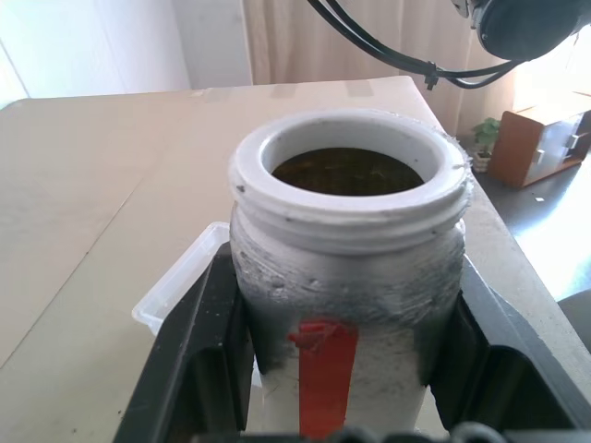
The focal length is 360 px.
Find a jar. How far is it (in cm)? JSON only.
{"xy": [323, 239], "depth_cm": 5.2}
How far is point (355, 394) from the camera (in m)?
0.069
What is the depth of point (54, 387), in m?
0.238
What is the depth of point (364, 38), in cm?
23.2
